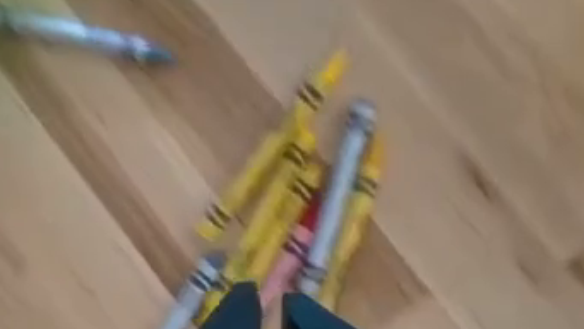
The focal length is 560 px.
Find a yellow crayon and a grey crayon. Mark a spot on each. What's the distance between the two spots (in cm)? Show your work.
Yellow crayon: pixel (315, 88), depth ≈ 22.1 cm
Grey crayon: pixel (60, 29), depth ≈ 24.7 cm
Gap across the image ≈ 11.4 cm
Depth gap = 24.7 - 22.1 = 2.6 cm
Straight-line distance = sqrt(gap across the image^2 + depth gap^2) = sqrt(11.4^2 + 2.6^2) = 11.7 cm
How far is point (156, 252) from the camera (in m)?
0.25
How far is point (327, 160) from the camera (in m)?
0.22
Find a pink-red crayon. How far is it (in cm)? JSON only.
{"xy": [293, 256], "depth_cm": 22.6}
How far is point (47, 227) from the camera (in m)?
0.26
